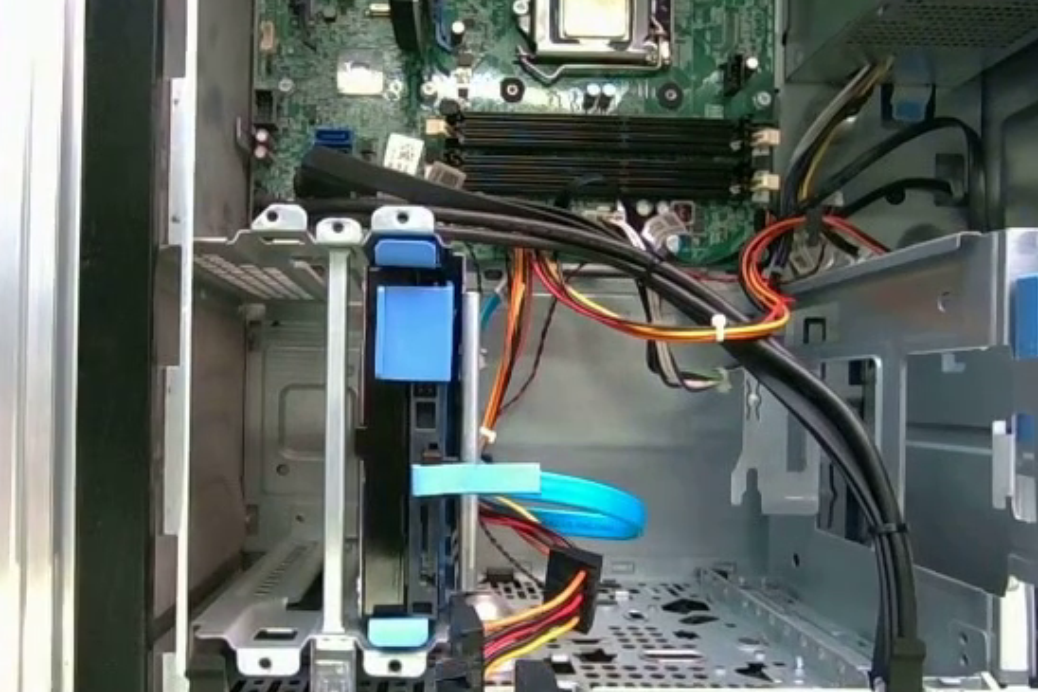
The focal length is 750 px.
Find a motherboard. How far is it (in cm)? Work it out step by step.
Pixel: (588, 71)
Opposite edges: (256, 96), (773, 96)
Size in pixels = 773 - 256 = 517 px
True size: about 24.1 cm
Distance from the camera = focal length * true size / size in pixels = 750 * 24.1 / 517 = 35.0 cm
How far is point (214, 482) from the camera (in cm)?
30.2
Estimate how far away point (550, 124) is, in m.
0.344
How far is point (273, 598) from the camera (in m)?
0.247
